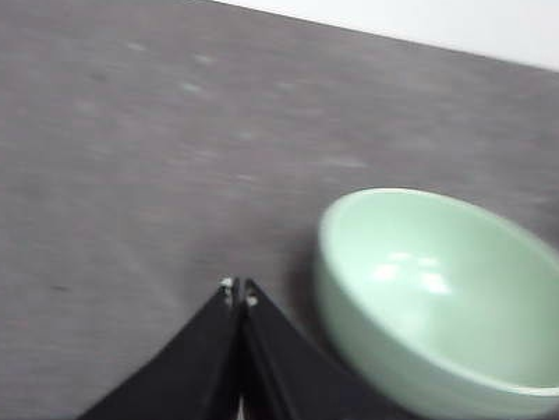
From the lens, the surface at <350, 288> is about 27.3 centimetres away.
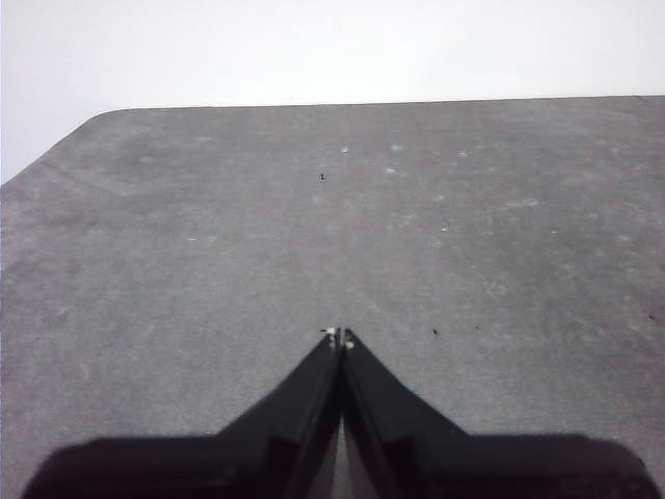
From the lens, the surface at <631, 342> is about 29.7 centimetres away.
